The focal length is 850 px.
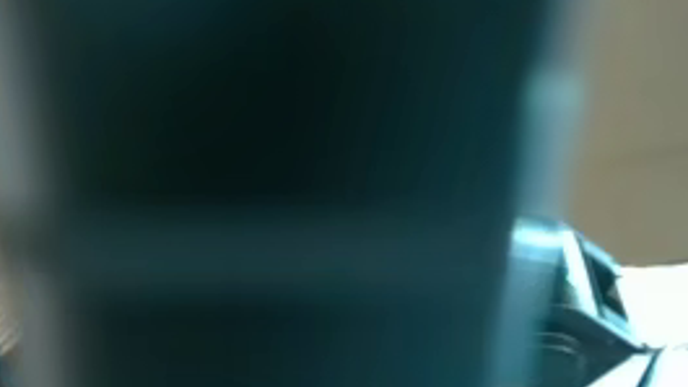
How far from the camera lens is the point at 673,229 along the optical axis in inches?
41.24

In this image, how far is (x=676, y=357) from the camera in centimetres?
40.9

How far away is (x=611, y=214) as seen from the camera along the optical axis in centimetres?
105.3

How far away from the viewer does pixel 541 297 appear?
38.3cm
